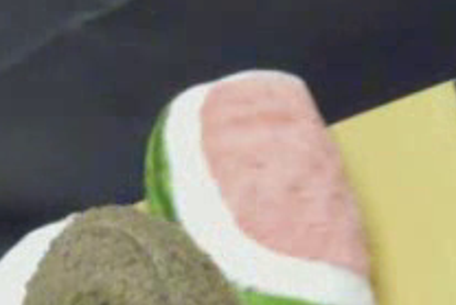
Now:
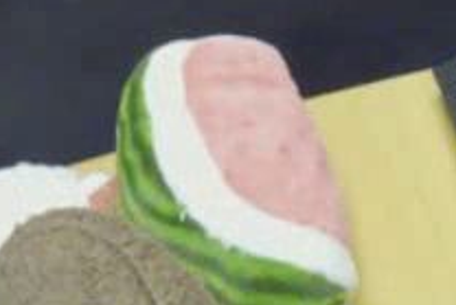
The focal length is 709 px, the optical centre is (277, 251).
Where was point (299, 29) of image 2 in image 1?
[324, 55]
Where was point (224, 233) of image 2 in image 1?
[240, 275]
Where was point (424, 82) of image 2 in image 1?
[445, 96]
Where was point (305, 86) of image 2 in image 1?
[330, 114]
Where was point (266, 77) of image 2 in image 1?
[281, 113]
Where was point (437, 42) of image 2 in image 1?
out of view
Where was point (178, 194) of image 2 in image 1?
[198, 238]
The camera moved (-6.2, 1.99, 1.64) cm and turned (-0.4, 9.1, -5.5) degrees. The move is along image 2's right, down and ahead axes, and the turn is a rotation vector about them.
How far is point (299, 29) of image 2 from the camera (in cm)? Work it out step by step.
Match in image 1: (324, 55)
Lens distortion: too large to triangulate
Depth ≈ 73.7 cm
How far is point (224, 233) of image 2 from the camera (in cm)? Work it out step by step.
Match in image 1: (240, 275)
Lens distortion: small
Without the rotation = (240, 275) rotated by (0.4, -9.1, 5.5) degrees = (123, 261)
Parallax in x = 123 − 224 = -101 px
Pixels from centre = 123 − 277 = -154 px
Depth = (focal length × move right − pixels from centre × move ahead) / parallax = (709 × (-6.2) − (-154) × 1.64) / (-101) = (-4395.8 − (-252.56)) / (-101) = -4143.24 / (-101) = 41.0 cm
